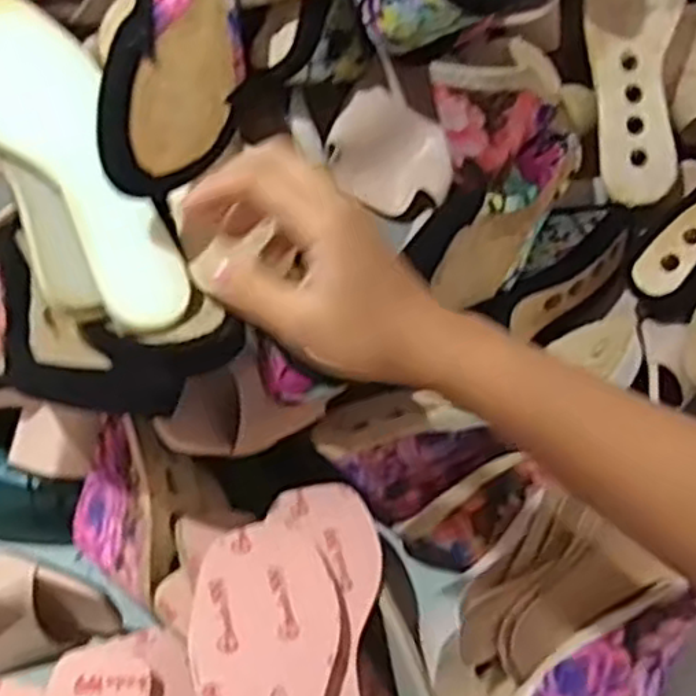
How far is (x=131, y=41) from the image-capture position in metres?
0.47

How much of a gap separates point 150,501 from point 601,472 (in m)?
0.32

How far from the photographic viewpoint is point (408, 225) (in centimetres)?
61.3

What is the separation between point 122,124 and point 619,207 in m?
0.42

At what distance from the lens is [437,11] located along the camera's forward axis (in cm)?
50.4

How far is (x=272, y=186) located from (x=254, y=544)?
27.0 centimetres

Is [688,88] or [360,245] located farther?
[688,88]

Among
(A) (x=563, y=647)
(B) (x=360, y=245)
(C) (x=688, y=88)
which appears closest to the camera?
(B) (x=360, y=245)

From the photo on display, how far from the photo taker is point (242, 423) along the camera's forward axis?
576 mm

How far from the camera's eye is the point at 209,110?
1.672 feet

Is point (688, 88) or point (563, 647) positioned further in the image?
point (688, 88)

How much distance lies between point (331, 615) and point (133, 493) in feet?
0.51

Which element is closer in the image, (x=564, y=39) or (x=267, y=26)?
(x=267, y=26)

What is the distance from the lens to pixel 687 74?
0.75 meters

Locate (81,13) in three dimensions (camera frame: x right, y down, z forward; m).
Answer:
(-0.182, -0.230, 0.598)

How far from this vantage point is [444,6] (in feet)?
1.64

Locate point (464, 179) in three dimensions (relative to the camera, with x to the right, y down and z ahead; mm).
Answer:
(80, -114, 576)

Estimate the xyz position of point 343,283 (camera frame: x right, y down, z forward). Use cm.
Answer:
(-0.1, -2.7, 35.5)

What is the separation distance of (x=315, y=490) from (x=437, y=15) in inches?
12.78

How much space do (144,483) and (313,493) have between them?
0.12 meters

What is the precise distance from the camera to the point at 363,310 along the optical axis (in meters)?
0.36

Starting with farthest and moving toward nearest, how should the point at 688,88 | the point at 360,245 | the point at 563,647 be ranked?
the point at 688,88, the point at 563,647, the point at 360,245

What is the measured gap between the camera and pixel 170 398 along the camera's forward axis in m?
0.50
